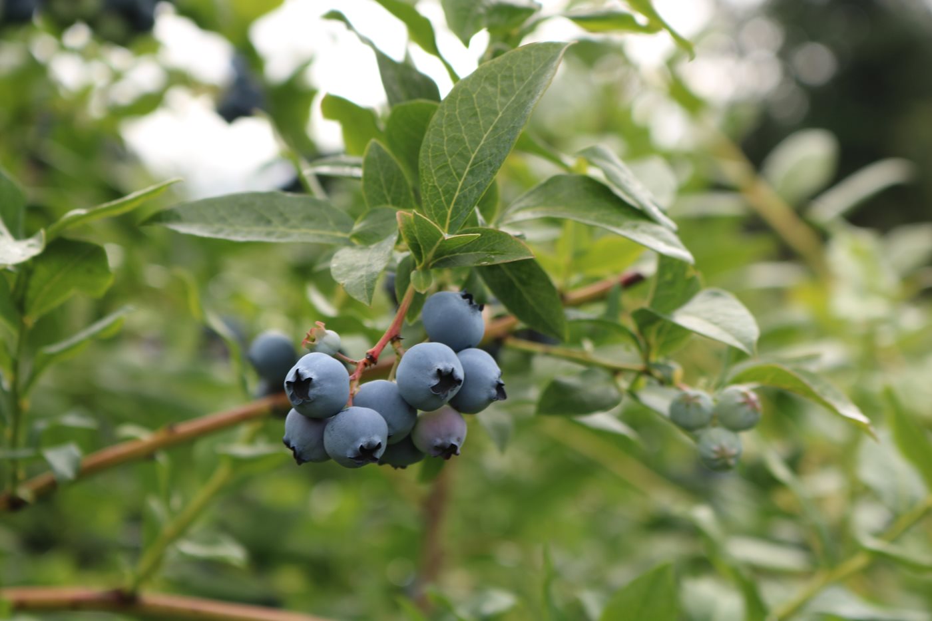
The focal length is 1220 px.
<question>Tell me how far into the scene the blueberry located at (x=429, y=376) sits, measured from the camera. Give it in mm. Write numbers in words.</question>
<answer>Two hundred fifty millimetres.</answer>
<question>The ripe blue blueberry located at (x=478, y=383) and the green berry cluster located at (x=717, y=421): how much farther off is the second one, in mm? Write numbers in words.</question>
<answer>Forty-seven millimetres.</answer>
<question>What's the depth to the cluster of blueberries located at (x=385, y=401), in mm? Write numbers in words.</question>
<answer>Two hundred fifty-eight millimetres.</answer>
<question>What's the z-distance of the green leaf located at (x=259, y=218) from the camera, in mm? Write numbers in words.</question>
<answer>Two hundred eighty-one millimetres.</answer>
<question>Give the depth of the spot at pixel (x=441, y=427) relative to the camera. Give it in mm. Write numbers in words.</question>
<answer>Two hundred sixty-two millimetres.</answer>
